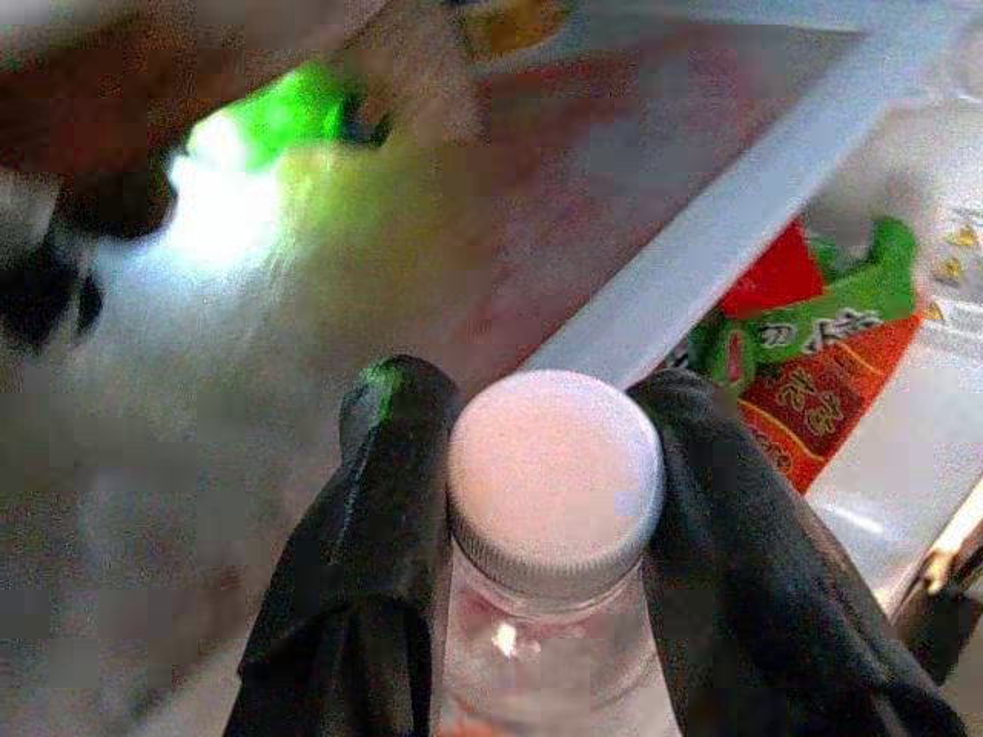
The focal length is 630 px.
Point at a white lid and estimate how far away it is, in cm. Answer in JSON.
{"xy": [555, 469], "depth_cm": 7.7}
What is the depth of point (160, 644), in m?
0.18
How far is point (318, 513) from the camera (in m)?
0.07
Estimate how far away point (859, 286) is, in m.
0.34
